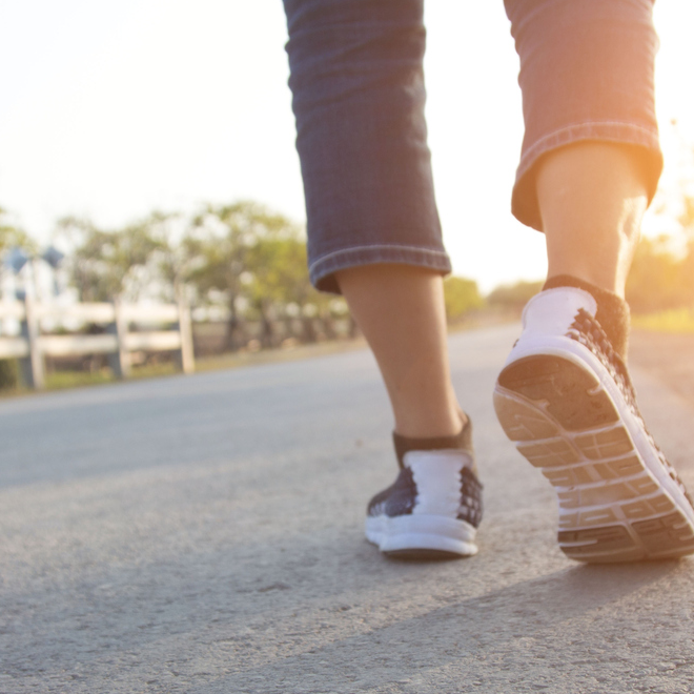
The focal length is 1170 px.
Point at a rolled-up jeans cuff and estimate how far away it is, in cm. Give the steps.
Location: (578, 136)
Endpoints: (514, 183), (657, 135)
Span in pixels = √((657 − 514)² + (183 − 135)²) = 151 px
True span ≈ 11.4 cm
Depth = focal length × true span ÷ span in pixels = 1170 × 11.4 ÷ 151 = 88.3 cm
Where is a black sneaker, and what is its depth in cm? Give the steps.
Location: (590, 437)
Endpoints: (530, 301), (646, 556)
Span in pixels = √((646 − 530)² + (556 − 301)²) = 280 px
True span ≈ 19.9 cm
Depth = focal length × true span ÷ span in pixels = 1170 × 19.9 ÷ 280 = 83.2 cm
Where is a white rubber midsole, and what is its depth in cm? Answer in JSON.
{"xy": [618, 401], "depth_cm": 82.0}
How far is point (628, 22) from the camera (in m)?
0.888
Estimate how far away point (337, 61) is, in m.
0.967
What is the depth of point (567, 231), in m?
0.867
